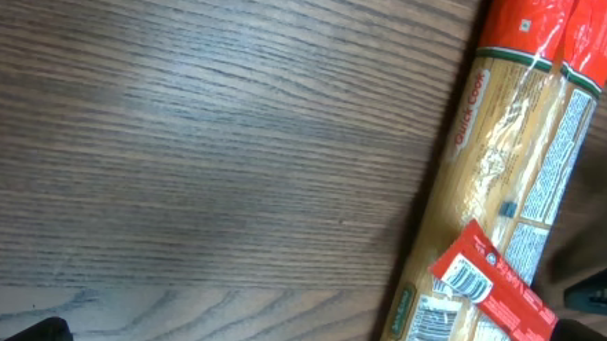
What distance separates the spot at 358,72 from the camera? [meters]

About 0.228 meters

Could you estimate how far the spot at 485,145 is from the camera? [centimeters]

About 23.2 centimeters

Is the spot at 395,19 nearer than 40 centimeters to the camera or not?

Yes

